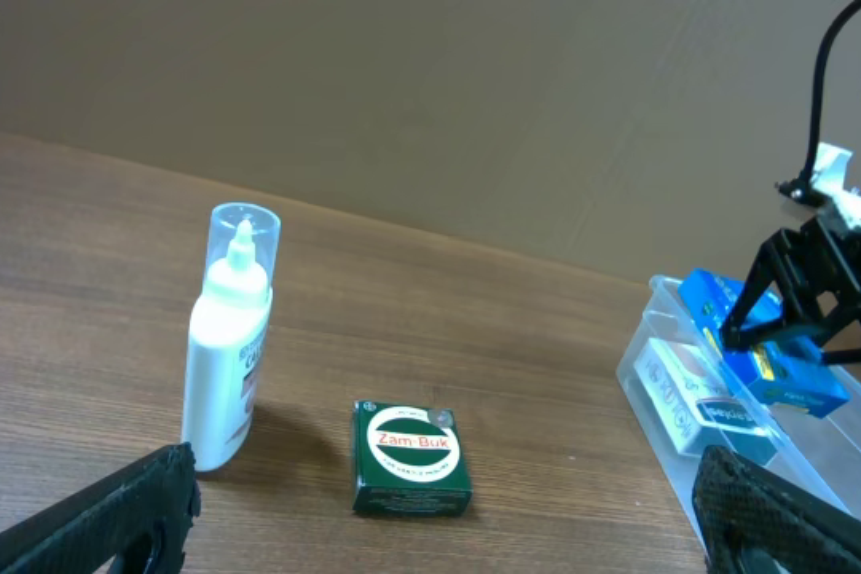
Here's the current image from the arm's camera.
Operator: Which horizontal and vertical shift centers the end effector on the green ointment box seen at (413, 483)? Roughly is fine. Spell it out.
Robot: Two centimetres left, fourteen centimetres down.
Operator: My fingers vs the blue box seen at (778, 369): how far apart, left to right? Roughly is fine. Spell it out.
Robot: Twenty-three centimetres right.
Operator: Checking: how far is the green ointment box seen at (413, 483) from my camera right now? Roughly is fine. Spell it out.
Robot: Twenty-eight centimetres.
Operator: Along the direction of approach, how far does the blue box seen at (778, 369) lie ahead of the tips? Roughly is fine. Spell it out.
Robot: Twenty-three centimetres.
